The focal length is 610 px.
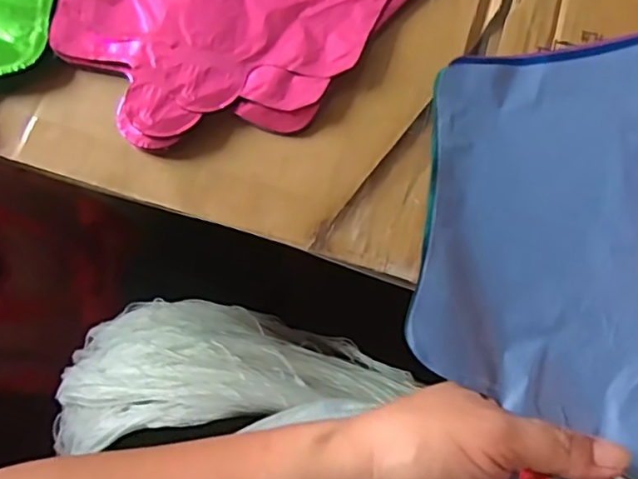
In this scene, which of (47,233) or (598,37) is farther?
(47,233)

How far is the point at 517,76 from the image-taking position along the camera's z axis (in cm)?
33.2

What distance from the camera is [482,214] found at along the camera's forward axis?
31.4cm

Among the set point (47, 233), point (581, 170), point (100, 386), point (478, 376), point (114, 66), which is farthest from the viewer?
point (47, 233)

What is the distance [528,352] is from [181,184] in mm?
200

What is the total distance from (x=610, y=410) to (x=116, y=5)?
1.134 ft

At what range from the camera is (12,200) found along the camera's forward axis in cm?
74.6

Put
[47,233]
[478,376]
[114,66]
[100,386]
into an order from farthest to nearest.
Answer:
[47,233] → [100,386] → [114,66] → [478,376]

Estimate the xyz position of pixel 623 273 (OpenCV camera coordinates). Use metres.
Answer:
(0.156, 0.017, 0.304)

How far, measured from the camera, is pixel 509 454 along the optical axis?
10.05 inches

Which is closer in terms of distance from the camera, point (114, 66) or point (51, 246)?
point (114, 66)

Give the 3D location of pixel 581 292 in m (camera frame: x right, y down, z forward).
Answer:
(0.133, 0.026, 0.304)

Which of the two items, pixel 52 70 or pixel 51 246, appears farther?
pixel 51 246

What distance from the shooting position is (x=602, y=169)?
31.8cm

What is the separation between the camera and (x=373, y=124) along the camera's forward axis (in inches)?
13.19

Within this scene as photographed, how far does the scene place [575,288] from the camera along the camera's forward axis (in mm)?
305

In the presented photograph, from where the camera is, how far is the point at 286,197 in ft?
1.077

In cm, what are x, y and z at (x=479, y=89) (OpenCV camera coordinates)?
(9.1, -8.4, 33.1)

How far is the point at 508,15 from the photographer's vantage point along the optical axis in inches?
13.67

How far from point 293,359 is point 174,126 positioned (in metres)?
0.224

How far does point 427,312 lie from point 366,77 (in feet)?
0.460

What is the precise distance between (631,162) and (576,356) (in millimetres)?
109

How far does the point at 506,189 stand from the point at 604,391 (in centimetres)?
10.8
